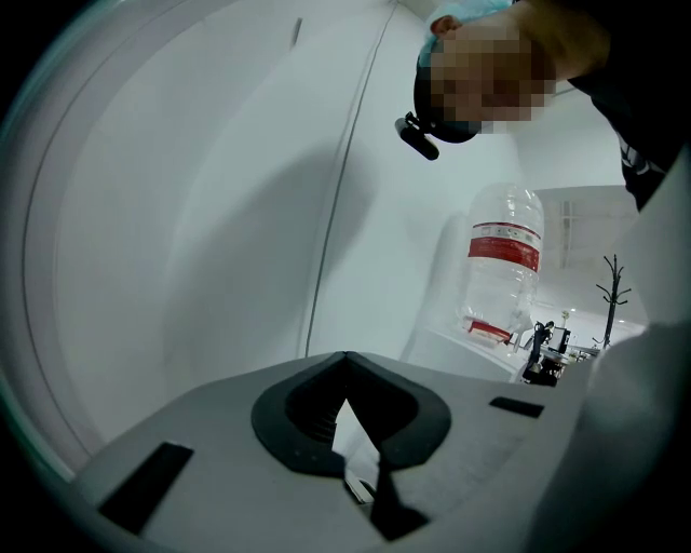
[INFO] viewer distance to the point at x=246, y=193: 235 millimeters
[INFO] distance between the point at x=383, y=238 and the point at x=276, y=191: 238 millimeters
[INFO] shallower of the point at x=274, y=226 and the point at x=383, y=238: The point at x=274, y=226
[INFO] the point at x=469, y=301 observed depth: 422 millimeters
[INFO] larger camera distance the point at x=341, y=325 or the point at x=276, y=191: The point at x=341, y=325
